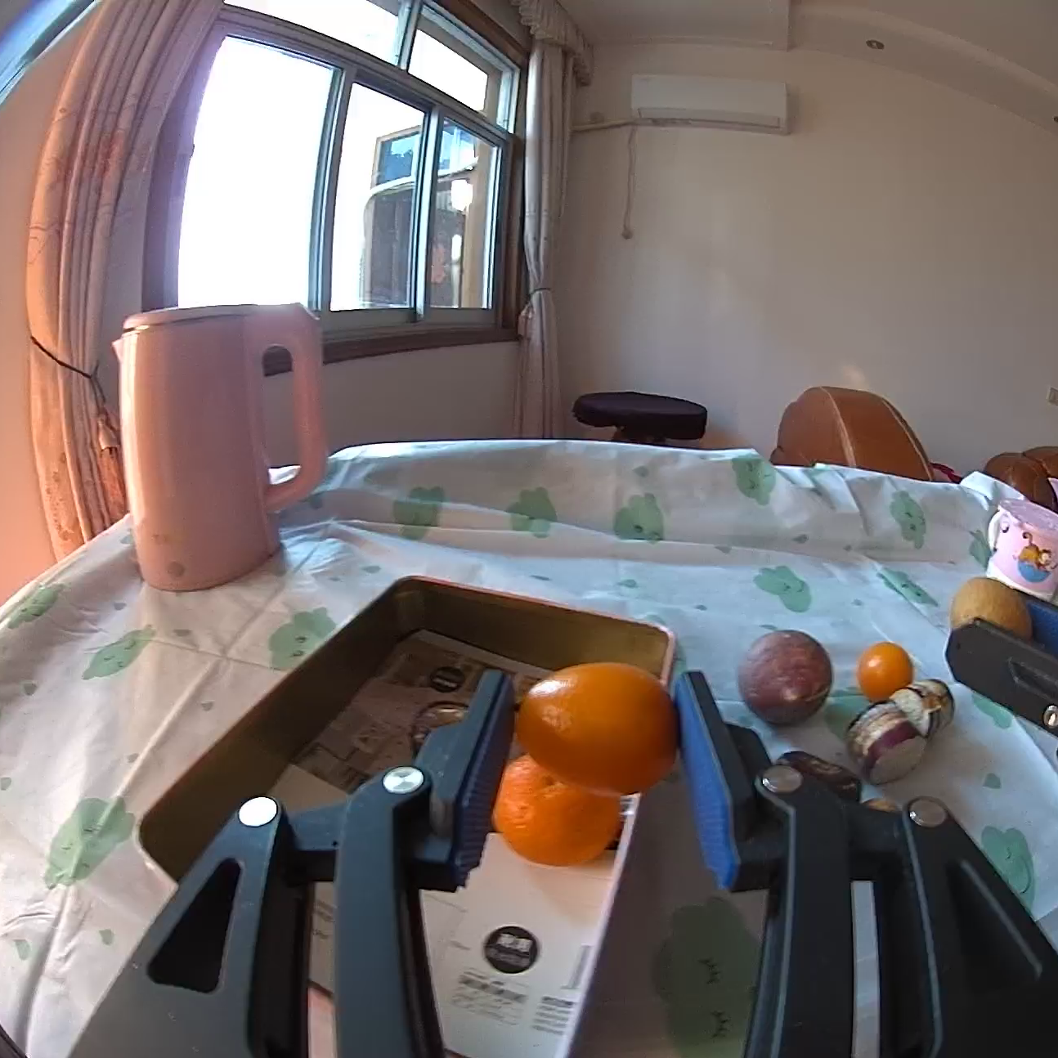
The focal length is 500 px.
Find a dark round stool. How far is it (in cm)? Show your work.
Pixel: (639, 414)
Edge pixels: (571, 411), (706, 424)
Size in the image = sqrt((706 - 571)^2 + (424 - 411)^2) = 136 px
Actual size ≈ 57.8 cm
Depth = focal length * actual size / size in the image = 500 * 57.8 / 136 = 212.5 cm
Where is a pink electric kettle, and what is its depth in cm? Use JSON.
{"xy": [216, 446], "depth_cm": 28.6}
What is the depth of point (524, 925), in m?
0.136
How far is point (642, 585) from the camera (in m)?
0.357
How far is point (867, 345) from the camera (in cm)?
205.4
